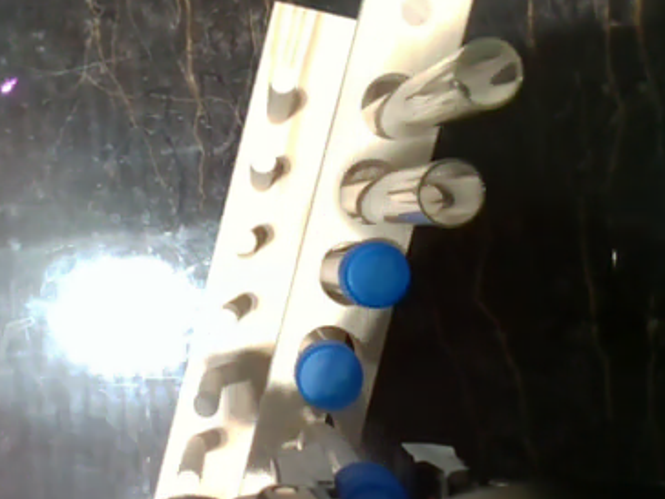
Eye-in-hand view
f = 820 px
- Judging by the image, how wide do you think the blue cap at (x=373, y=269) is?
- approximately 2.1 cm
- The blue cap at (x=373, y=269) or the test tube at (x=470, y=83), which one's closer?
- the test tube
- distance the test tube at (x=470, y=83) and the blue cap at (x=373, y=269)
- approximately 7.0 cm
